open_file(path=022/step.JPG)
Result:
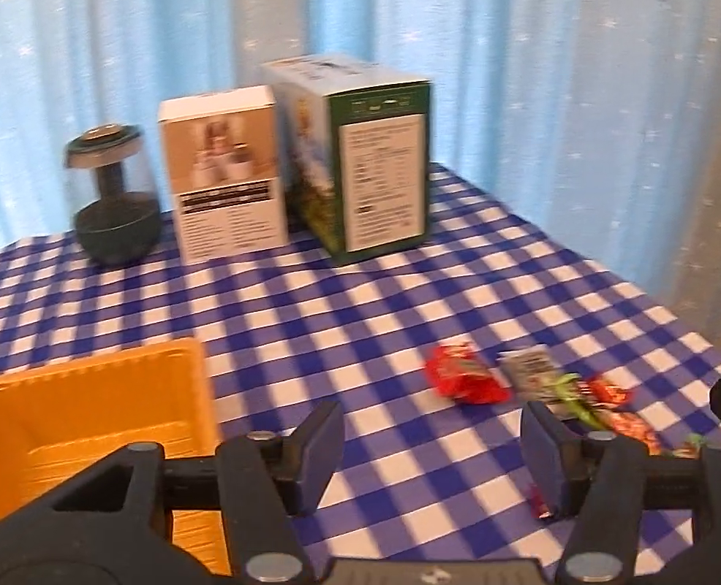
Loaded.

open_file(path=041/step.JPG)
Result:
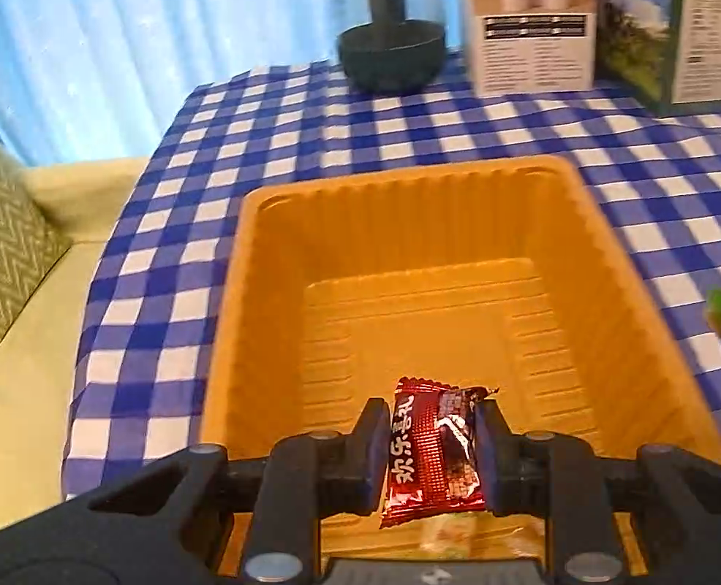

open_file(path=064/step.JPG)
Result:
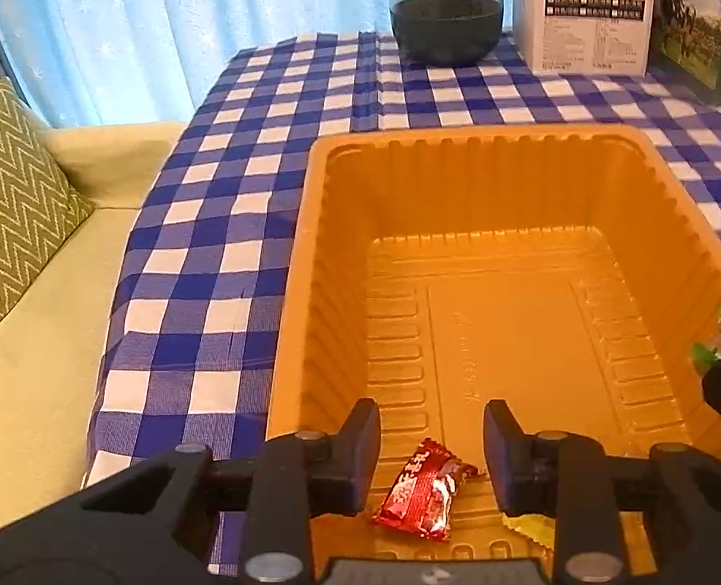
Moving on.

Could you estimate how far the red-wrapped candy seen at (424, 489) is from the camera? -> That's 8.7 inches.
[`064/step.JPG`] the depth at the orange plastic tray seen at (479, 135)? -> The depth is 12.6 inches.
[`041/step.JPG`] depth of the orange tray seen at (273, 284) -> The depth is 12.7 inches.
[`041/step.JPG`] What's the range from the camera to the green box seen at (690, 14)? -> Close to 15.7 inches.
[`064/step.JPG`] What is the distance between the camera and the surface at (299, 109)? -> It's 20.1 inches away.
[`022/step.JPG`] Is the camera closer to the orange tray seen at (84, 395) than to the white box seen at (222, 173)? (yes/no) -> Yes
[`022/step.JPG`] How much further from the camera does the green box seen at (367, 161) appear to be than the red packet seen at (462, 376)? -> Looks like 5.9 inches.
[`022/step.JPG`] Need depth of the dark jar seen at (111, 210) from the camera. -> Roughly 25.5 inches from the viewpoint.
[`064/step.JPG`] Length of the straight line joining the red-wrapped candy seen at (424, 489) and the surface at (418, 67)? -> Looks like 18.7 inches.
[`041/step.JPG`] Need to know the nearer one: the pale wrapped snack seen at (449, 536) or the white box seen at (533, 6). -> The pale wrapped snack is closer.
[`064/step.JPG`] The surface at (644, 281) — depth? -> Roughly 11.2 inches.
